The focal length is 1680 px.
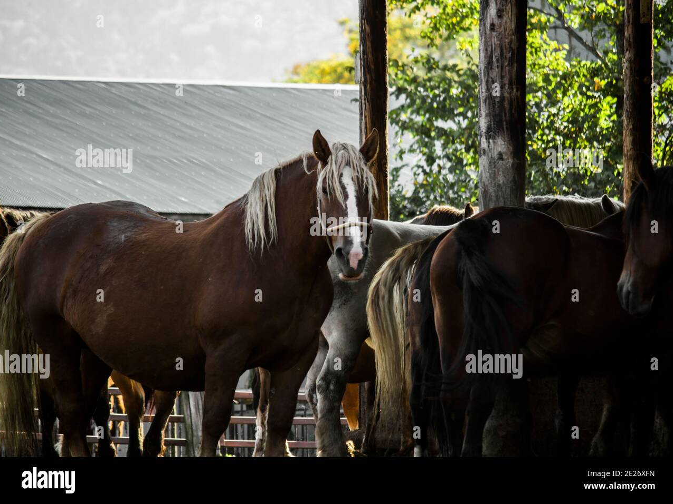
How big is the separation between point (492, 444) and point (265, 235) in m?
3.39

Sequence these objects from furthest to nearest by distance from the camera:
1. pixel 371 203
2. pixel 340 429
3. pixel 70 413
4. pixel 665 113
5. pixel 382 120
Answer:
1. pixel 665 113
2. pixel 382 120
3. pixel 340 429
4. pixel 70 413
5. pixel 371 203

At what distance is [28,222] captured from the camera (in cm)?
1342

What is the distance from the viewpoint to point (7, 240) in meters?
13.5

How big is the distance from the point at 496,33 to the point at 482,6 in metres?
0.29

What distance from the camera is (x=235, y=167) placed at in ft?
124

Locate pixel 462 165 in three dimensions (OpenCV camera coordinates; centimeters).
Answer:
(276, -190, 3684)

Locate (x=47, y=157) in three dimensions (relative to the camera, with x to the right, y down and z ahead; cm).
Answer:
(-638, -208, 3698)

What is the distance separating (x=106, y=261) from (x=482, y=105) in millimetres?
3908

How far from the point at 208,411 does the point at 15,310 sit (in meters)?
3.25

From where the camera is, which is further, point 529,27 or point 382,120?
point 529,27

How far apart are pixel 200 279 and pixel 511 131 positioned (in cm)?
415

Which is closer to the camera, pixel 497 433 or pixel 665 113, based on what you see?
pixel 497 433

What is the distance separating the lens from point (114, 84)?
4279cm

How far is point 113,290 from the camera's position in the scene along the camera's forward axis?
11.2 m

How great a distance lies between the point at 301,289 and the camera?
10.4 m

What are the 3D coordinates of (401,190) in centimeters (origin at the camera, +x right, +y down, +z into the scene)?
(145, -137, 3747)

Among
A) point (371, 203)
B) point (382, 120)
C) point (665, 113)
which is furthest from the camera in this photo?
point (665, 113)

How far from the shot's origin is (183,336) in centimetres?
1059

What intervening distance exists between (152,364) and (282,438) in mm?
993

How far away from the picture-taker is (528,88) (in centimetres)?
3625

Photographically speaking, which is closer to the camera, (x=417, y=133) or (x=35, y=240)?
(x=35, y=240)

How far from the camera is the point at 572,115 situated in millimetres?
33932
